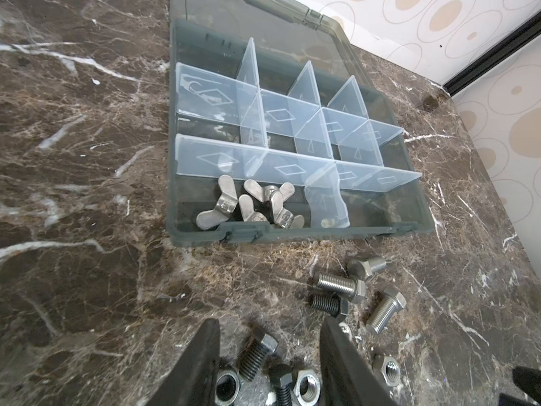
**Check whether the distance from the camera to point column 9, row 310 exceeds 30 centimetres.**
no

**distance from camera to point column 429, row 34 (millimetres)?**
519

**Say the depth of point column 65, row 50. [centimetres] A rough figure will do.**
20

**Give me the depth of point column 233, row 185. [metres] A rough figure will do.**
0.22

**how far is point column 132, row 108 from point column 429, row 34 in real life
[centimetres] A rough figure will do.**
64

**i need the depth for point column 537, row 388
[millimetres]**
190

